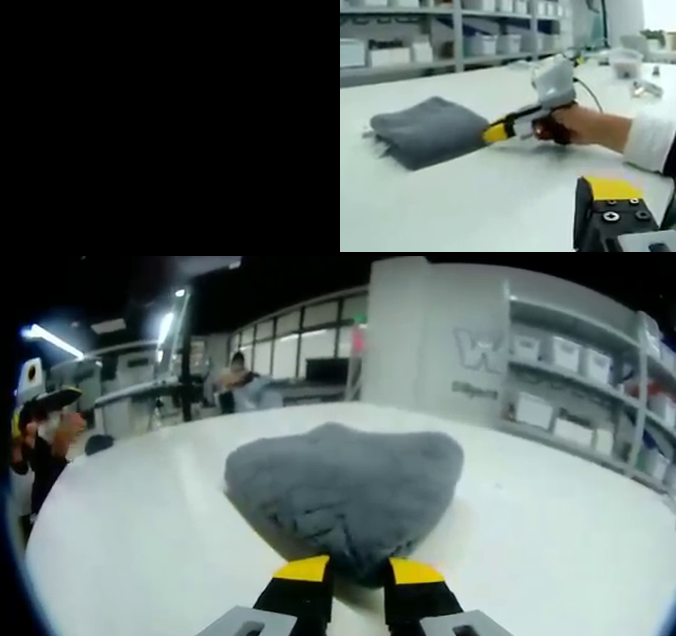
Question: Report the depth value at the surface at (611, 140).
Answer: 43.0 centimeters

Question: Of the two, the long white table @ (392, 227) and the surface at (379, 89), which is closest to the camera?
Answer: the long white table @ (392, 227)

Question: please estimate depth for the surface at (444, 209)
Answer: 31.3 centimeters

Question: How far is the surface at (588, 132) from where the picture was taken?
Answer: 44.6 centimeters

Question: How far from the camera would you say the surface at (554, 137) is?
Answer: 49.3 centimeters

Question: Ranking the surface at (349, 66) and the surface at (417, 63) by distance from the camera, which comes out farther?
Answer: the surface at (417, 63)

